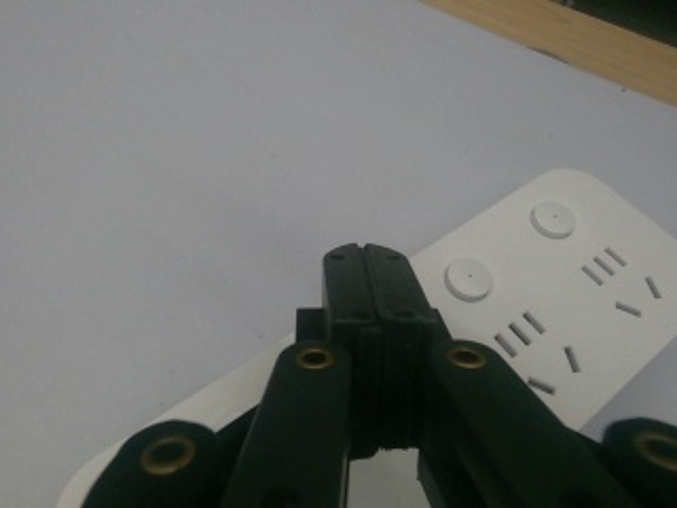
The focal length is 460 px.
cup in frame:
no
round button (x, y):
(474, 278)
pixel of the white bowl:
no white bowl in this image
